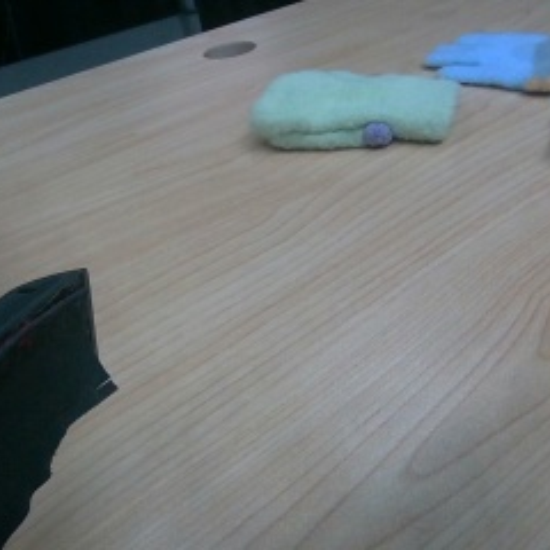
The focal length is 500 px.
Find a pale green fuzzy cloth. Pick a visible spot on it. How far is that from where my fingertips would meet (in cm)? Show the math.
Where the fingertips would meet: pixel (331, 304), depth ≈ 11.2 cm
Pale green fuzzy cloth: pixel (315, 108), depth ≈ 27.0 cm
Forward = object depth - fingertip depth = 27.0 - 11.2 = 15.8 cm
Right of the fingertips ≈ 0.6 cm
Down from the fingertips ≈ -9.7 cm
Straight-line distance = sqrt(forward^2 + right^2 + down^2) = sqrt(15.8^2 + 0.6^2 + (-9.7)^2) = 18.5 cm
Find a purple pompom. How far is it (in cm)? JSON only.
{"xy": [379, 134], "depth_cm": 26.1}
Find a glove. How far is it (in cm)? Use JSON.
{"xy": [528, 63], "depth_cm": 30.5}
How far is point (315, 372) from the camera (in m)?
0.158
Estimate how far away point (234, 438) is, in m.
0.143
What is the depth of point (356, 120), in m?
0.265
